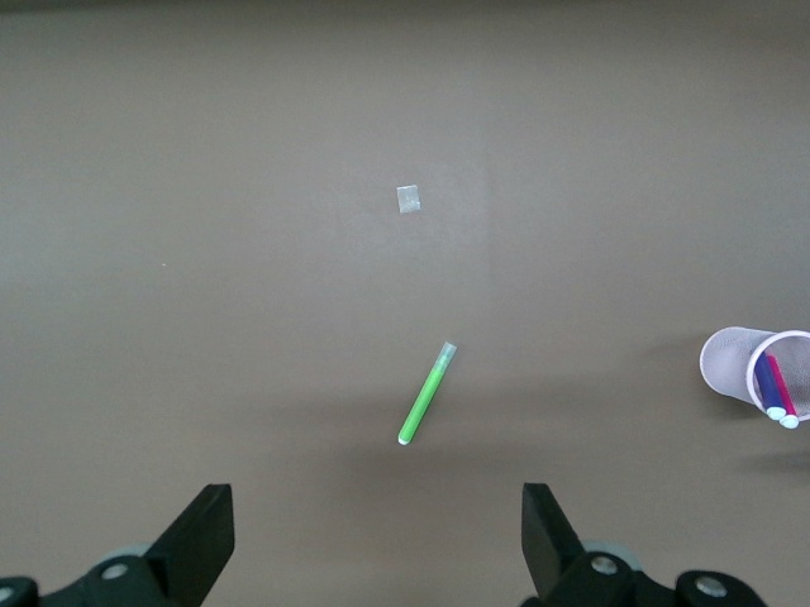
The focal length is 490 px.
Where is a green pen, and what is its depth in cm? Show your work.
Pixel: (425, 396)
Edges: (401, 444), (452, 345)
Size in the image = sqrt((452 - 401)**2 + (444 - 345)**2) = 111 px
True size ~ 13.1 cm
Distance from the camera = focal length * true size / size in the image = 490 * 13.1 / 111 = 57.8 cm
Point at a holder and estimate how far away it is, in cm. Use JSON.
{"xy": [741, 366], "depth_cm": 48.8}
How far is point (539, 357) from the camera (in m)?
0.58
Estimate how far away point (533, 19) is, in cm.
55.3
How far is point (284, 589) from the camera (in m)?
0.60
